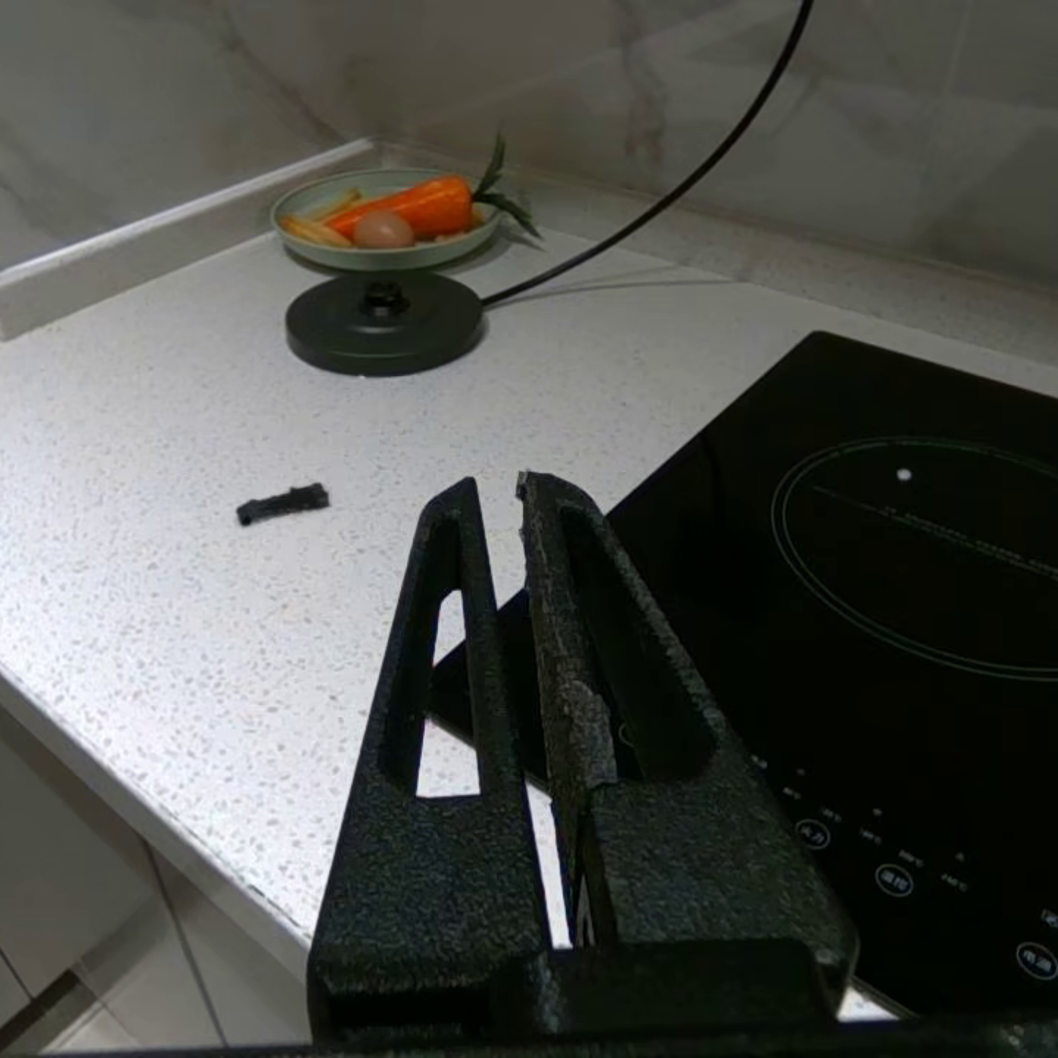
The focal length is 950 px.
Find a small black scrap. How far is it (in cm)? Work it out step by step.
Position in the image: (284, 504)
Edge pixels: (235, 514), (327, 493)
Size in the image = sqrt((327 - 235)^2 + (514 - 493)^2) = 94 px
Actual size ≈ 5.1 cm
Distance = focal length * actual size / size in the image = 950 * 5.1 / 94 = 51.5 cm
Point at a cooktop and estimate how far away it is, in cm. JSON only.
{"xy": [967, 663], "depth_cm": 41.2}
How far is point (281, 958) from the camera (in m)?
0.356
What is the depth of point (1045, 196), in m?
0.586
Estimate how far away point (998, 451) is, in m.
0.534
